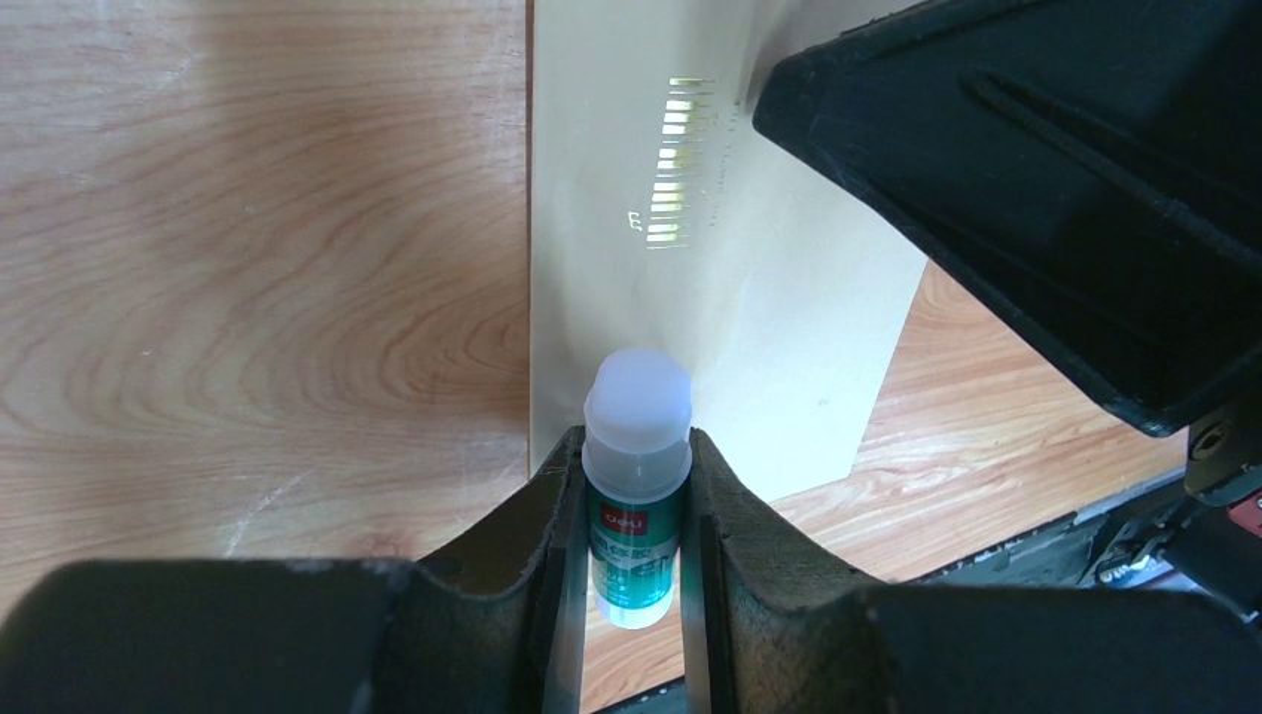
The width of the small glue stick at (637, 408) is 0.6 in.
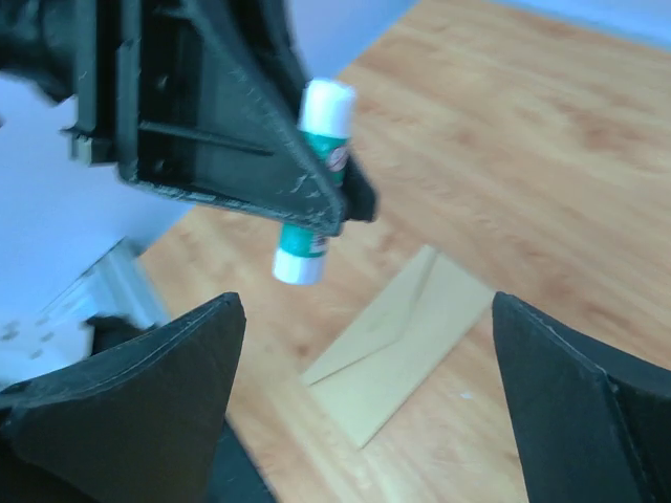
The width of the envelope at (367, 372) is 4.1 in.
